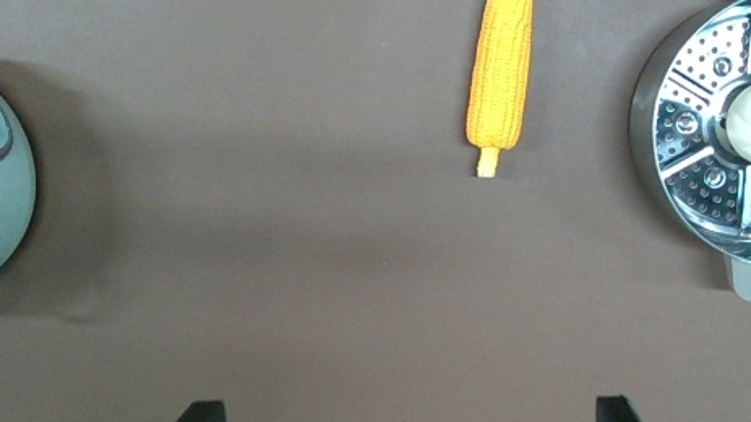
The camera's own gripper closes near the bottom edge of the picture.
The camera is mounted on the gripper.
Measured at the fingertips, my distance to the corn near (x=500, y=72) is 424 mm.
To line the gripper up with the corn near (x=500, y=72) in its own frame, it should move 55 mm right and 108 mm up.
